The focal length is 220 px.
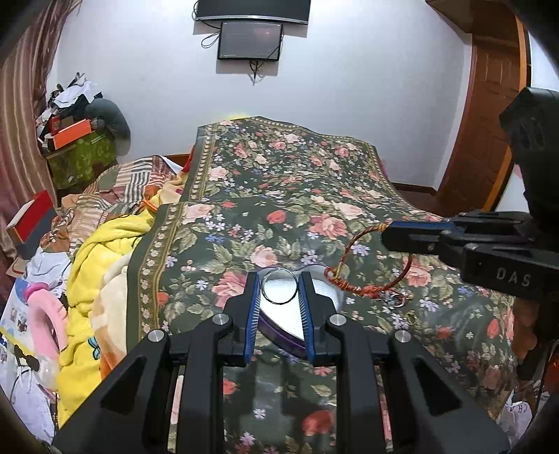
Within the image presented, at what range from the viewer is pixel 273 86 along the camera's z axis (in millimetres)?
1255

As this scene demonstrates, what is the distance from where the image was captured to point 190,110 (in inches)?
49.68

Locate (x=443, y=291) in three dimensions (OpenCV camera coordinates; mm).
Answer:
(234, 96, 231)

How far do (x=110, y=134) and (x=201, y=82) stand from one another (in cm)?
78.6

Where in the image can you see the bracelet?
(349, 251)

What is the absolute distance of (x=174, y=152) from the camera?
1.424 m

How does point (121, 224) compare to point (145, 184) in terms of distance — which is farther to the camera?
point (145, 184)

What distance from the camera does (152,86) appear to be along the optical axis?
3.506ft

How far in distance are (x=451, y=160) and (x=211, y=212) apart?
7.885 ft

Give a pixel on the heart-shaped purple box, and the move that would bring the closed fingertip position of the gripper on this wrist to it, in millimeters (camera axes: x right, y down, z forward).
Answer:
(292, 319), offset (12, 56, 62)

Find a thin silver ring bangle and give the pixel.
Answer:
(280, 303)

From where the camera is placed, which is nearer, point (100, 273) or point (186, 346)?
point (186, 346)

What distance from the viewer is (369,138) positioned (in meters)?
1.592

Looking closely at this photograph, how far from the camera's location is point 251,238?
0.301 meters

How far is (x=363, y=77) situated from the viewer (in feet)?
4.117

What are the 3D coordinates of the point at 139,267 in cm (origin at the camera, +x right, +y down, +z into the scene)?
(-18.8, 5.6, 23.8)

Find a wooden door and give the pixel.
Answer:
(489, 105)

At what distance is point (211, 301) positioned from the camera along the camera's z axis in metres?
0.218

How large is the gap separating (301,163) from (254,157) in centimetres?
15.4

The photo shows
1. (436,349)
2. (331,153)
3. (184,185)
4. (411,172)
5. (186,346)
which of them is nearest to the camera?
(186,346)

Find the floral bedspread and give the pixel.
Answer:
[280,196]

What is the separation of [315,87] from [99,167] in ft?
4.848
